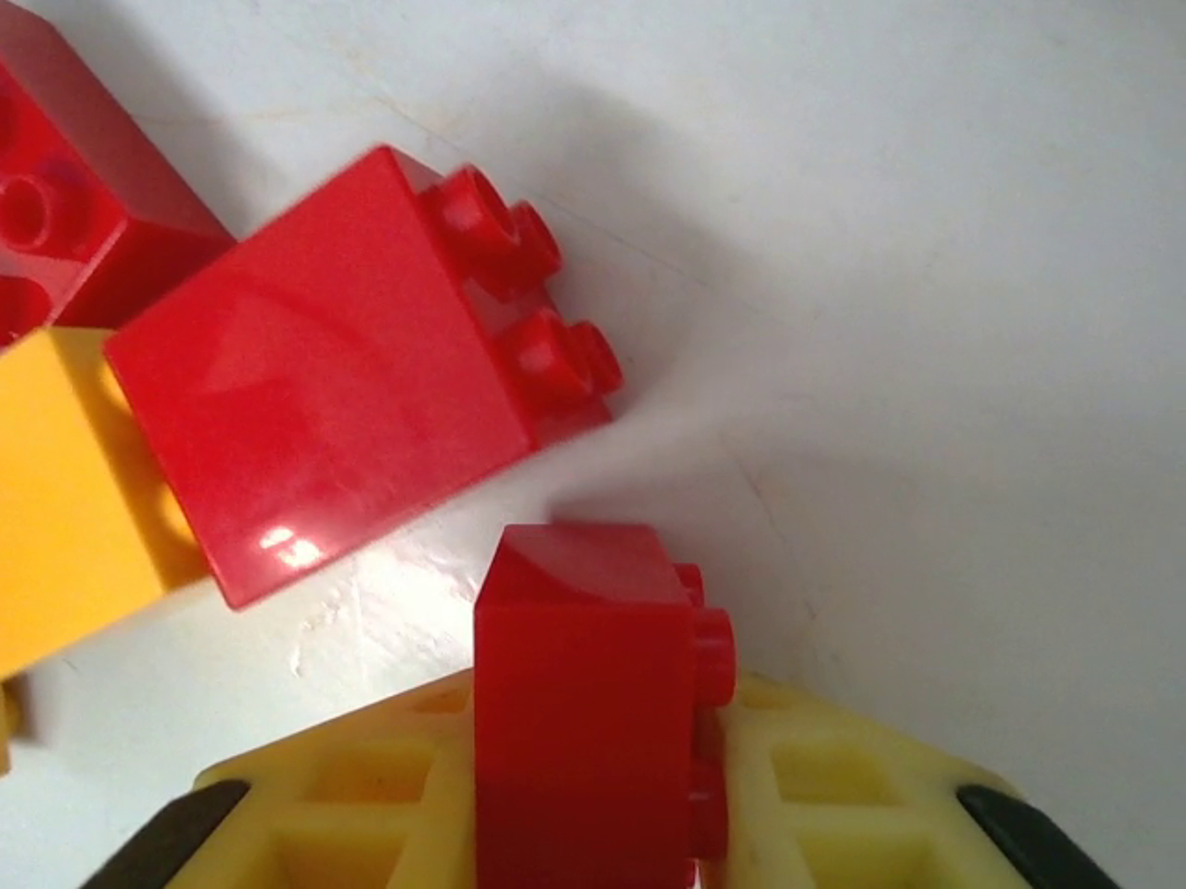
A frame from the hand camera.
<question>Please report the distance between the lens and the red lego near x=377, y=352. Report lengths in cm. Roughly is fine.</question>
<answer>7 cm</answer>
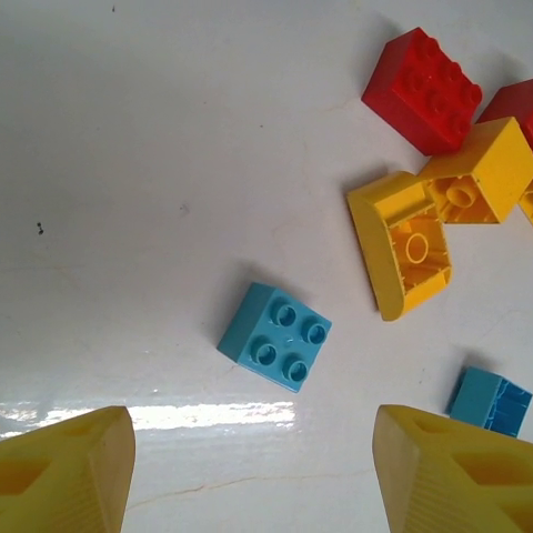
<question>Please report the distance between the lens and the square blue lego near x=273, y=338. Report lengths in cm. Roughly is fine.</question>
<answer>16 cm</answer>
